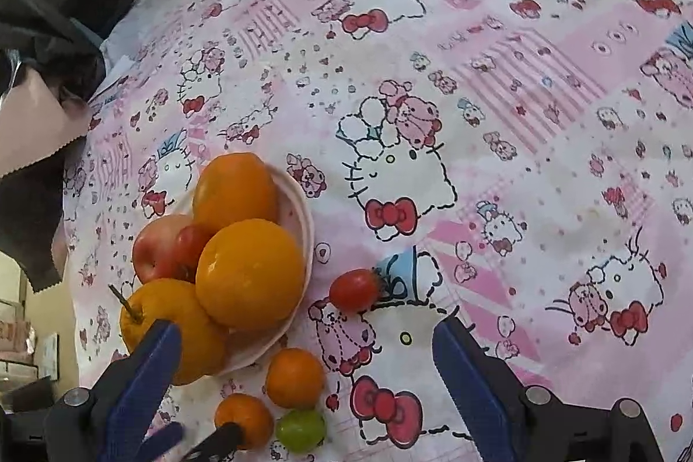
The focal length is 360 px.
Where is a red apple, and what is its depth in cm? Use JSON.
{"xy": [153, 247], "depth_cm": 29.2}
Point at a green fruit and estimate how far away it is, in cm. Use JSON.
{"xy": [303, 429], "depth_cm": 21.9}
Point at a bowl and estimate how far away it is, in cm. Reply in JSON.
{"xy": [244, 345], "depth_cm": 26.6}
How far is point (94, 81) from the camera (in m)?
0.71
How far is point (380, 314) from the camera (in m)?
0.24
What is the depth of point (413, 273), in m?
0.23
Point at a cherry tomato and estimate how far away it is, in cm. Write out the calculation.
Position in the image: (354, 290)
Endpoints: (330, 300), (380, 282)
Apparent size = √((380 - 330)² + (300 - 282)²) = 53 px
Real size ≈ 3.7 cm
Distance = focal length × real size / apparent size = 360 × 3.7 / 53 = 25.1 cm
